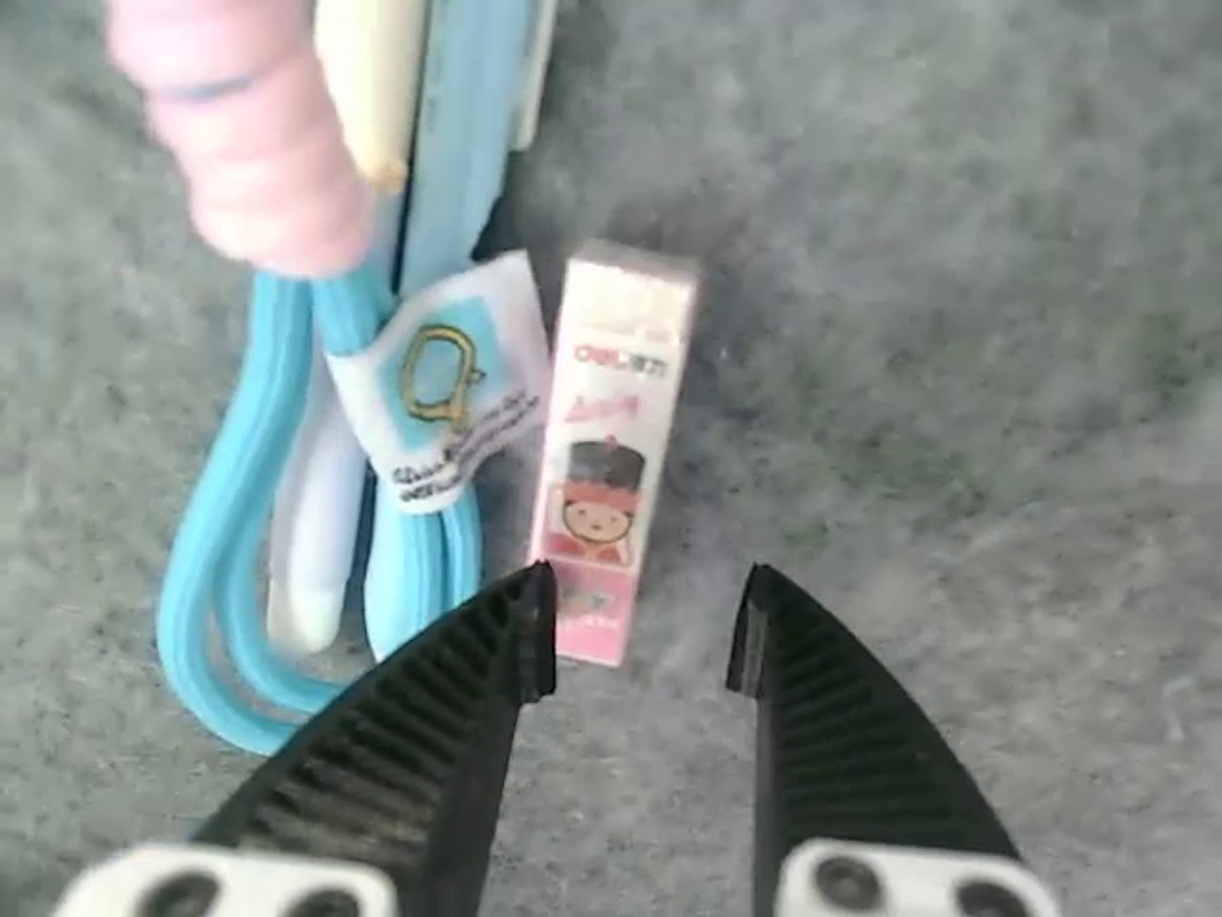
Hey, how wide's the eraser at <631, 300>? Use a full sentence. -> To fit around the eraser at <631, 300>, the fingers should spread 1.7 cm.
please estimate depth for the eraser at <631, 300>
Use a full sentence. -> The range from the camera to the eraser at <631, 300> is 11.3 cm.
